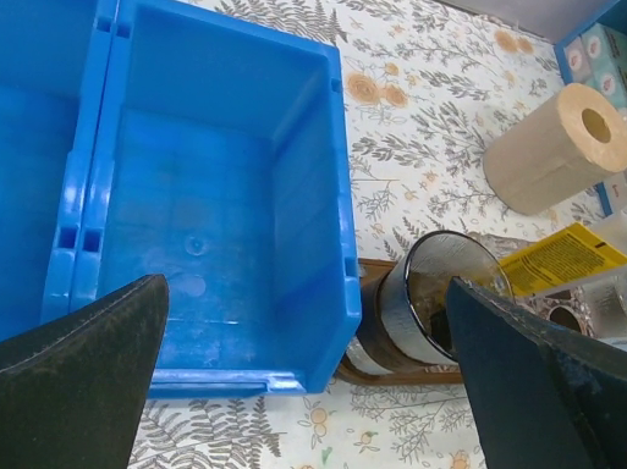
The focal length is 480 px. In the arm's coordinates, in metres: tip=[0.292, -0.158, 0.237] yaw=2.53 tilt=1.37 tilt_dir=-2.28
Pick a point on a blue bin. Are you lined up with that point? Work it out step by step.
Blue bin: pixel (219, 193)
Spot straight below the gripper: (187, 374)
Offset right in the picture: about 0.017 m
Offset up in the picture: about 0.153 m
Picture right, in the arm's axes = (cos(yaw), sin(yaw)) = (cos(2.53), sin(2.53)) = (-0.819, 0.574)
Picture up, in the arm's axes = (-sin(yaw), cos(yaw)) = (-0.574, -0.819)
Move = offset right * picture right + offset up * picture up = 0.017 * (-0.819, 0.574) + 0.153 * (-0.574, -0.819) = (-0.102, -0.116) m
Goal = tip + move = (0.292, -0.158) + (-0.102, -0.116) = (0.190, -0.274) m
Length of the move = sqrt((-0.102)^2 + (-0.116)^2) = 0.154 m
Lined up (within 0.02 m)? 0.154 >= 0.02, so no
